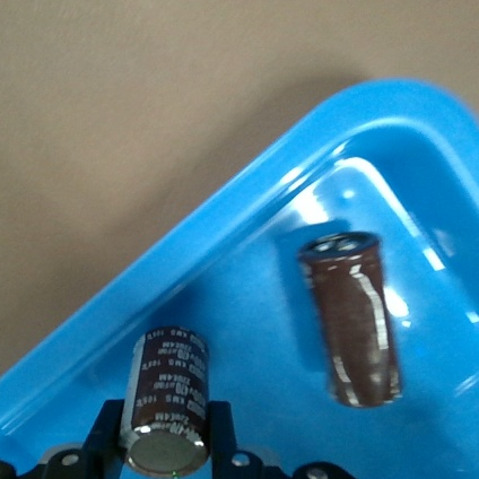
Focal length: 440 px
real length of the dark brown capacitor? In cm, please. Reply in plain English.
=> Along its longest axis, the dark brown capacitor measures 5.3cm.
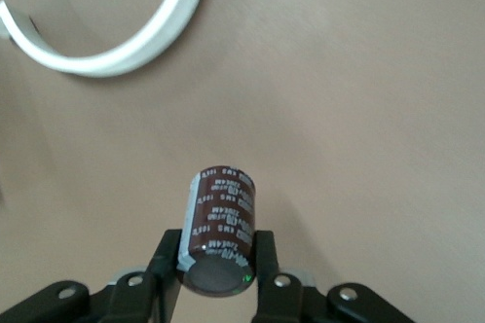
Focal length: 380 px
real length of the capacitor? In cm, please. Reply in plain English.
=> Along its longest axis, the capacitor measures 5.2cm.
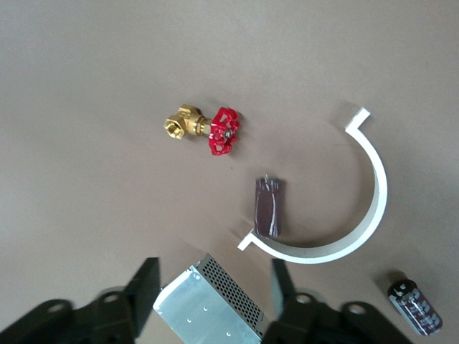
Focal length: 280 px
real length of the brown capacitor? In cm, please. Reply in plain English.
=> Along its longest axis, the brown capacitor measures 6.6cm.
